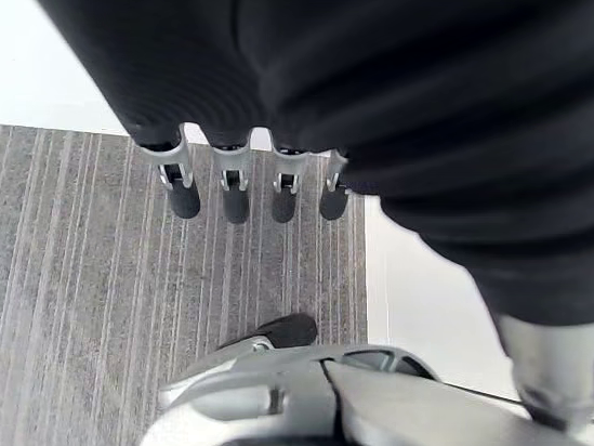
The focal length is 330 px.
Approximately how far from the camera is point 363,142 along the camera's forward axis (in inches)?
2.70

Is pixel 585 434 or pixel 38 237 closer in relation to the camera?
pixel 585 434

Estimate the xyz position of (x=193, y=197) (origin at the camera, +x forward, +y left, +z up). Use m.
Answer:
(0.163, 0.051, 0.013)

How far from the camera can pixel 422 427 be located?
0.264ft

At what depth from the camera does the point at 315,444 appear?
0.279 ft

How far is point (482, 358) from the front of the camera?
299 mm

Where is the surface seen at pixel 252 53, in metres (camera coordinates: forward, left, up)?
(0.064, 0.009, 0.033)

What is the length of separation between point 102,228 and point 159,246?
3.72 inches

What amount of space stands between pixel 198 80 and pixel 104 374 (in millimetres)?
579

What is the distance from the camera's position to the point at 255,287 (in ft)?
1.875

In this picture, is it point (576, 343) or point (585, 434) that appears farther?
point (585, 434)

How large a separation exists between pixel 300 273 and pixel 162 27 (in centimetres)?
54.5

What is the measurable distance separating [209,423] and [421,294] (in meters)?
0.374

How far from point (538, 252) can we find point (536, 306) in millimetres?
13

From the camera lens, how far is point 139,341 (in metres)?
0.525

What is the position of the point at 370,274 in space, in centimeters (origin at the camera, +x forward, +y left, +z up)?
(59.2, -13.5, -9.3)

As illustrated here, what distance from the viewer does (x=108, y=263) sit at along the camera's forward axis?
0.538 meters

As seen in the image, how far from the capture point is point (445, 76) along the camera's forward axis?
54 mm

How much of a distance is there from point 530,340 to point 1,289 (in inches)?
26.33

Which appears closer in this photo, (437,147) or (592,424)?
(437,147)

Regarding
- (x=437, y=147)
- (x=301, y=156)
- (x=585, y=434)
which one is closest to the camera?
(x=437, y=147)

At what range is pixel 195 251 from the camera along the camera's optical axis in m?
0.564

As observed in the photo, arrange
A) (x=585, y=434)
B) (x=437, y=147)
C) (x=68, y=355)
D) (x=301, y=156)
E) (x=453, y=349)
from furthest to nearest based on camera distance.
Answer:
(x=68, y=355) > (x=453, y=349) > (x=585, y=434) > (x=301, y=156) > (x=437, y=147)
